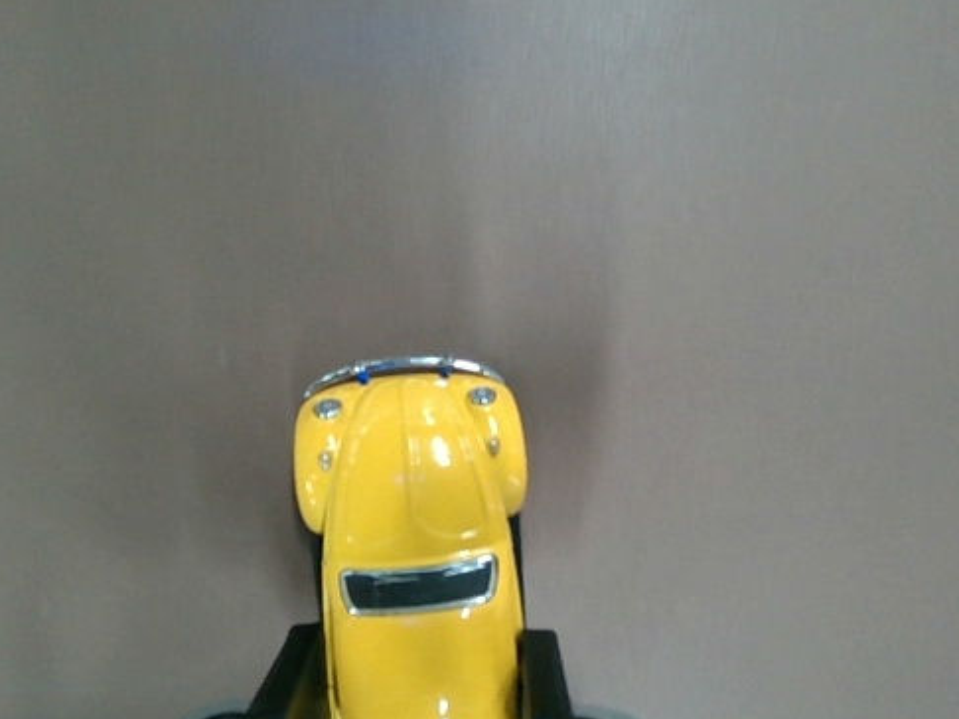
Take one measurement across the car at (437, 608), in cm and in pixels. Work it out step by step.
True span ≈ 3.8 cm
Edges: (323, 610), (524, 608)
Span in the image = √((524 - 323)² + (610 - 608)²) = 201 px
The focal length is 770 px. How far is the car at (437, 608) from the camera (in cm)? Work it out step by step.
Distance = focal length · true span / span in the image = 770 · 3.8 / 201 = 14.6 cm
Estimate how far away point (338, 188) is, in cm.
15.6
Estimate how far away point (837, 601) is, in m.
0.172
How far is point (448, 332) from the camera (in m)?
0.161
